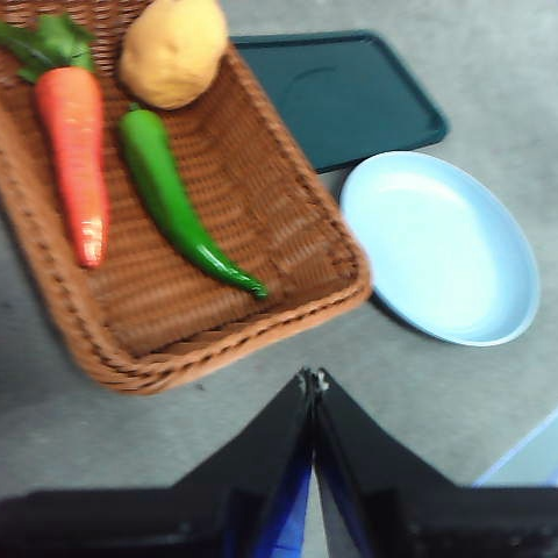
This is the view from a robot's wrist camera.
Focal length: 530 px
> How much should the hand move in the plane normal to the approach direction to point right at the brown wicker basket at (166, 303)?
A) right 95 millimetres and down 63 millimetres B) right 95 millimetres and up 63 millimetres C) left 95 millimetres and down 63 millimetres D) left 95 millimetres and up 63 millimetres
C
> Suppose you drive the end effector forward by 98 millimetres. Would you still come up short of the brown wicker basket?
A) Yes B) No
A
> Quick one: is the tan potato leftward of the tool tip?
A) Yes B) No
A
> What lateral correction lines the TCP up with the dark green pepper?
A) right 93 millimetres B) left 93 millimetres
B
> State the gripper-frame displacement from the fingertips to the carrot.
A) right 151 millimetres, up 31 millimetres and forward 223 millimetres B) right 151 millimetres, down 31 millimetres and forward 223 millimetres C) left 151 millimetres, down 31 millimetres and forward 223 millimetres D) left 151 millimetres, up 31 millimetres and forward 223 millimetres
D
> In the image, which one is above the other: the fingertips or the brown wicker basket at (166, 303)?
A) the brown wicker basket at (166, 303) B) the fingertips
A
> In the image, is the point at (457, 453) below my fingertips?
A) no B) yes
B
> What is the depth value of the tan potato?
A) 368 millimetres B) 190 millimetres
A
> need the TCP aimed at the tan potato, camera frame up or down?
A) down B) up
B
